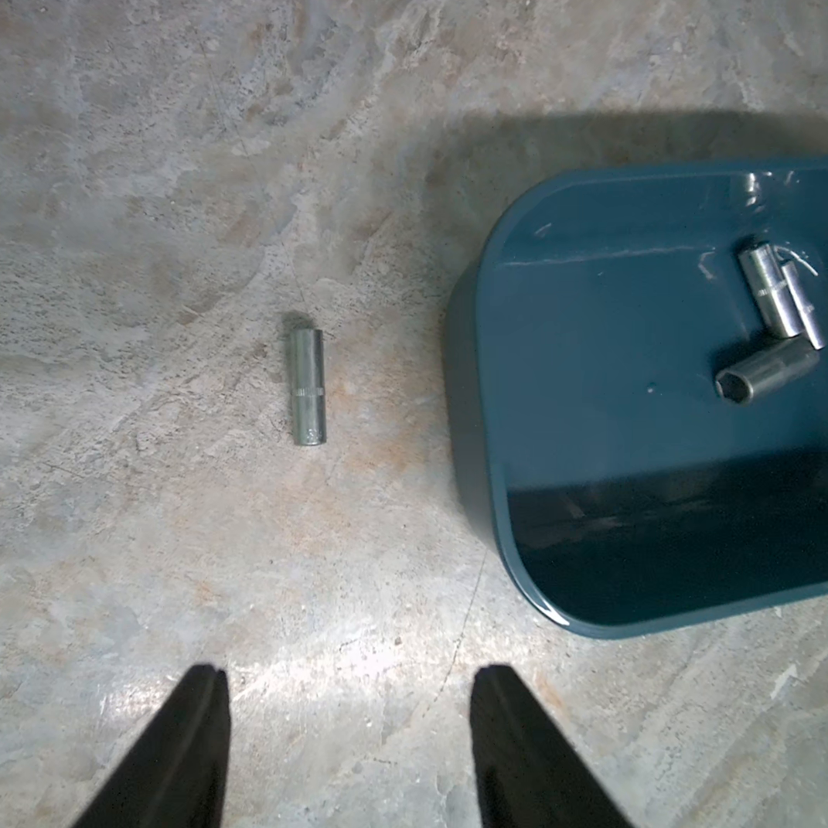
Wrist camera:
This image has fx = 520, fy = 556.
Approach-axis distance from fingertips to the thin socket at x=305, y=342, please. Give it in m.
0.148 m
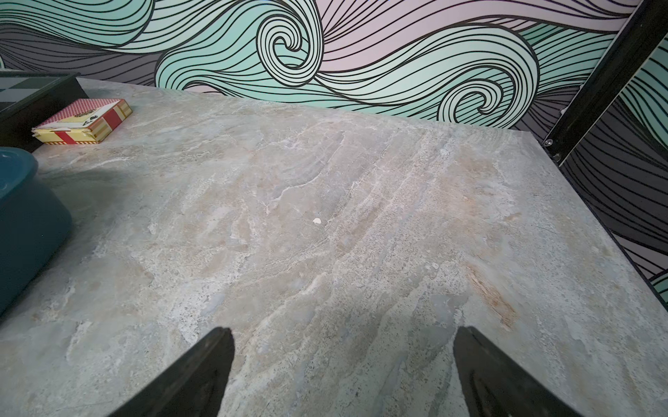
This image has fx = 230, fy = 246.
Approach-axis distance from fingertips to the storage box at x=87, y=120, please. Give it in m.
0.262 m
